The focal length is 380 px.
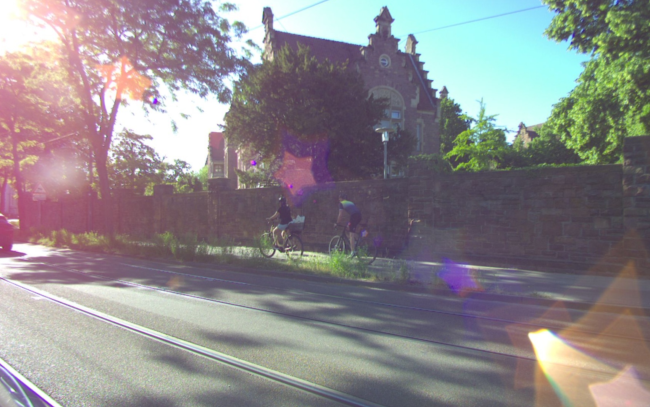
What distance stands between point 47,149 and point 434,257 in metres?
39.5

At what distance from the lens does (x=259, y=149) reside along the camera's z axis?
19870 millimetres

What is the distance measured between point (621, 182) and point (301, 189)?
879 cm

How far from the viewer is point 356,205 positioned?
10.0m

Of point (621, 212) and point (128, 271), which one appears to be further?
point (128, 271)

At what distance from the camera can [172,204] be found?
737 inches

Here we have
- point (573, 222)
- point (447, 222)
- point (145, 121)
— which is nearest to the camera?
point (573, 222)

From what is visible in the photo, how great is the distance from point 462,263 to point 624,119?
30.3ft

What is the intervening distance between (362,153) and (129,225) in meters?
13.6

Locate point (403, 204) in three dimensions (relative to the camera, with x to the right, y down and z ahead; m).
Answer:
(2.25, 0.01, 10.84)

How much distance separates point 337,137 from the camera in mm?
17230

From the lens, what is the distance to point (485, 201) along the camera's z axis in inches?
371

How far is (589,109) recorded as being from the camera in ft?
47.7

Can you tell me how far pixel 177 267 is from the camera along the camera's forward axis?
11.2 metres

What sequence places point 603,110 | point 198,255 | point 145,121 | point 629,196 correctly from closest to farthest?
1. point 629,196
2. point 198,255
3. point 603,110
4. point 145,121

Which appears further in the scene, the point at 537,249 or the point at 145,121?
the point at 145,121

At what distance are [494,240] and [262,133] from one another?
1259 centimetres

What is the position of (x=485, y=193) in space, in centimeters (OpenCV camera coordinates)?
(400, -24, 945)

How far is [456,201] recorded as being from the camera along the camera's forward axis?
990 cm

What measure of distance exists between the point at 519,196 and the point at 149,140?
4416cm

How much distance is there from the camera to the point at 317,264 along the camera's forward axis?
8.97m

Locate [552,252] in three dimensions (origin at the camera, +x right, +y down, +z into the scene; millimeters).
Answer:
(5093, 1059, 8478)

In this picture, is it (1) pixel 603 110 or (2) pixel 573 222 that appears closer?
(2) pixel 573 222
